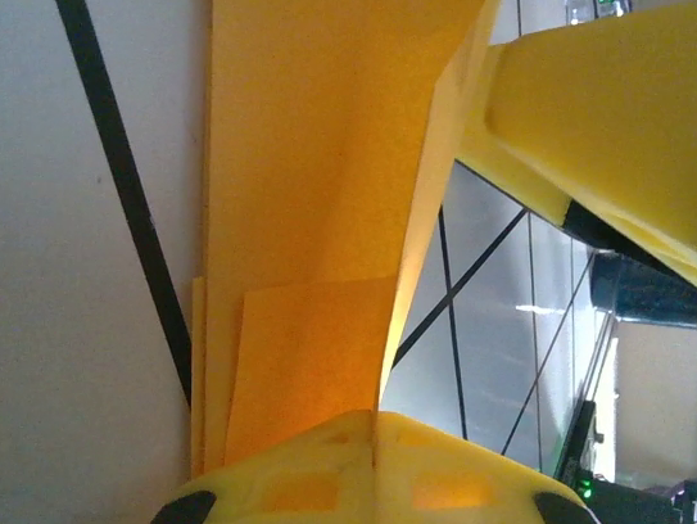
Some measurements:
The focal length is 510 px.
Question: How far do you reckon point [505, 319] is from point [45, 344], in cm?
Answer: Straight line: 19.3 centimetres.

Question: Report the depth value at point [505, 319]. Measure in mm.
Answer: Close to 224 millimetres.

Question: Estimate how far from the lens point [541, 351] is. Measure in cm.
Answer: Depth: 28.8 centimetres.

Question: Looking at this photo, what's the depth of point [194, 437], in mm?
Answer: About 85 millimetres.

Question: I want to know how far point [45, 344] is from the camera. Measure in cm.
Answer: Somewhere near 6.4 centimetres.

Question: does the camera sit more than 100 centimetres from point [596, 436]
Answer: No

